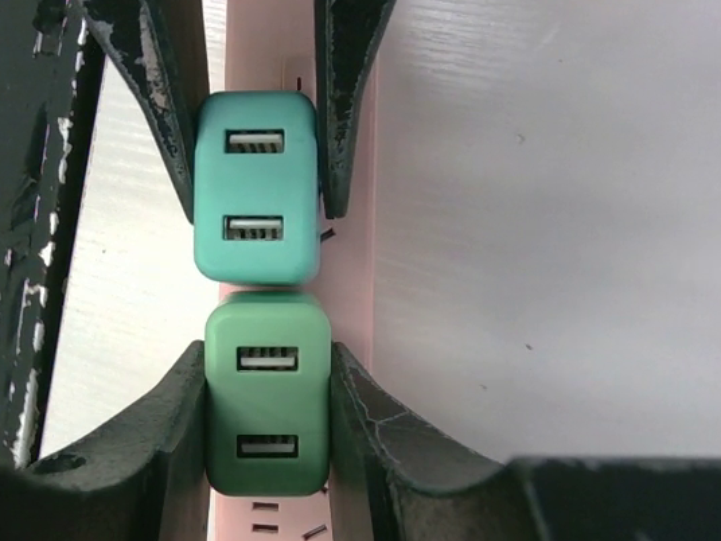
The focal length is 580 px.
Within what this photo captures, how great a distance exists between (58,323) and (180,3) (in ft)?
0.52

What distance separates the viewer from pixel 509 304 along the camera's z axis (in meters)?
0.21

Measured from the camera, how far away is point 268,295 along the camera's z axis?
0.12m

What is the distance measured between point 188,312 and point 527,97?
0.14 meters

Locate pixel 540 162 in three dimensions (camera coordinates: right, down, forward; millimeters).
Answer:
(58, -36, 204)

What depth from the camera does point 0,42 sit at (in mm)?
208

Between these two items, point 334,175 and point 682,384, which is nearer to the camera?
point 334,175

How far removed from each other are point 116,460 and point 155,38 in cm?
7.0

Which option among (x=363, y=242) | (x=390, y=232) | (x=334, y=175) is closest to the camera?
(x=334, y=175)

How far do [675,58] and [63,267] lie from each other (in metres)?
0.23

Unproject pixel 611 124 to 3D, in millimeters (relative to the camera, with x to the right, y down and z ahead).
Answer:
(80, -47, 202)

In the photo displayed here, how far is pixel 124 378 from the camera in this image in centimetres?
21.7

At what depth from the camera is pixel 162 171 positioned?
0.21 meters

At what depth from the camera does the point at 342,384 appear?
11.0 centimetres

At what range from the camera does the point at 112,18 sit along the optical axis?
0.09m

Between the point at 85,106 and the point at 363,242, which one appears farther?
the point at 85,106

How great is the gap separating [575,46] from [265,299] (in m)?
0.14

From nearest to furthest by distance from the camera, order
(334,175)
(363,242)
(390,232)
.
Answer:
(334,175), (363,242), (390,232)

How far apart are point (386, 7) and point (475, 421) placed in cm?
15.4

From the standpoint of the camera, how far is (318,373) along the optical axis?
0.12 metres

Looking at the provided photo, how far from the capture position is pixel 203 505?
0.355ft

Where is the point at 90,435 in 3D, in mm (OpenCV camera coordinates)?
(-41, 25, 83)

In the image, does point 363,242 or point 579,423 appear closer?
point 363,242
